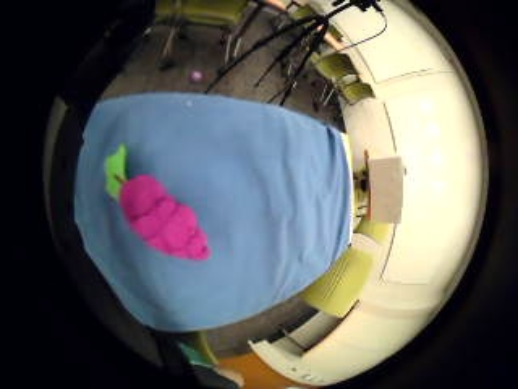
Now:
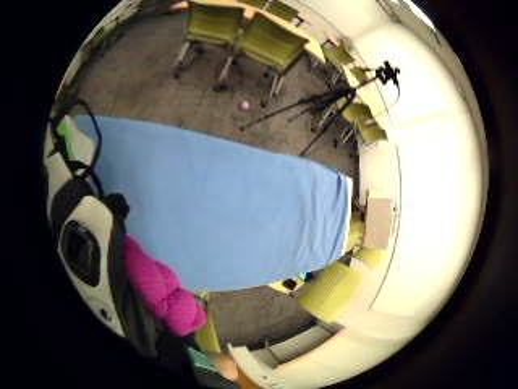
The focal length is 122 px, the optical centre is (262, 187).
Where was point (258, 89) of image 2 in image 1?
[212, 58]
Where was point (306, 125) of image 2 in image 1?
[276, 87]
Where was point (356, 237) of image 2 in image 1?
[357, 207]
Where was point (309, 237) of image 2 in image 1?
[294, 242]
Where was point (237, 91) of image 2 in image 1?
[187, 65]
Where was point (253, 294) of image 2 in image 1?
hidden
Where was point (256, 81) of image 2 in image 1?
[210, 51]
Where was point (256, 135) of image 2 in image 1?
hidden
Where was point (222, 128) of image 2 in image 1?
hidden
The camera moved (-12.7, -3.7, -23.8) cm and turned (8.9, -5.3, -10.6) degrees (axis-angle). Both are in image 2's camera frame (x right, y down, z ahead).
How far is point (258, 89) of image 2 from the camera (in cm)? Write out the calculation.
Same point in image 1: (212, 58)
Lens distortion: too large to triangulate
Depth: about 124.4 cm
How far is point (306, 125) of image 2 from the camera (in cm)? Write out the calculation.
Same point in image 1: (276, 87)
Lens distortion: too large to triangulate
Depth: about 156.7 cm
